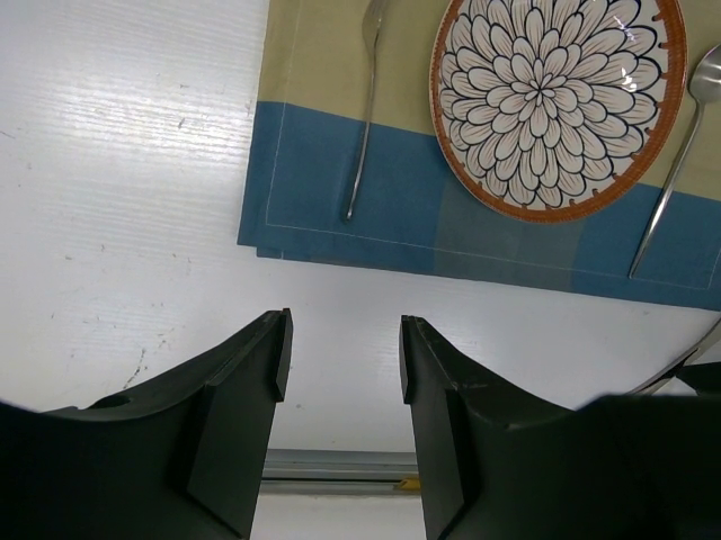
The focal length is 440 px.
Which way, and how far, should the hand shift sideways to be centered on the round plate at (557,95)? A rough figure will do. Right by 16 centimeters.
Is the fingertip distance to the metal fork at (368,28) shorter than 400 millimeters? Yep.
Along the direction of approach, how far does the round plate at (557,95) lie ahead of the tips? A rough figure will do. 26 centimeters.
